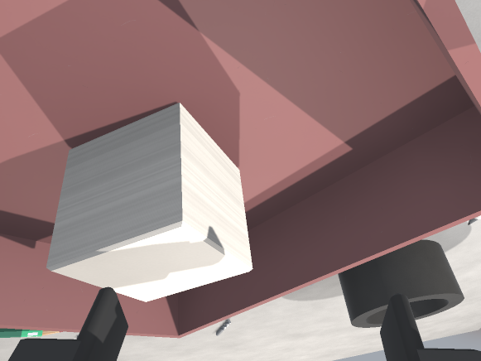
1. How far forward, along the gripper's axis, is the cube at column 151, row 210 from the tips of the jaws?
0.027 metres
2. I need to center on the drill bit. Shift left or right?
left
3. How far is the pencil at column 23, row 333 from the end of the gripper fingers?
0.355 metres
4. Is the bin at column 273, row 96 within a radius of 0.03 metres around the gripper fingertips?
no
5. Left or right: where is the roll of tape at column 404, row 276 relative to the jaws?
right
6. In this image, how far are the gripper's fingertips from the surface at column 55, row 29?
0.108 metres
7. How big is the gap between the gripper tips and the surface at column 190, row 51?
0.090 metres
